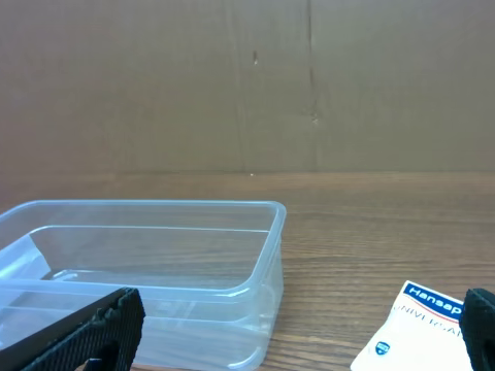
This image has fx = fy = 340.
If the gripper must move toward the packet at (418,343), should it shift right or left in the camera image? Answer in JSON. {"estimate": "right"}
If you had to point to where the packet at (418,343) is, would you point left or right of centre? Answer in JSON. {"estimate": "right"}
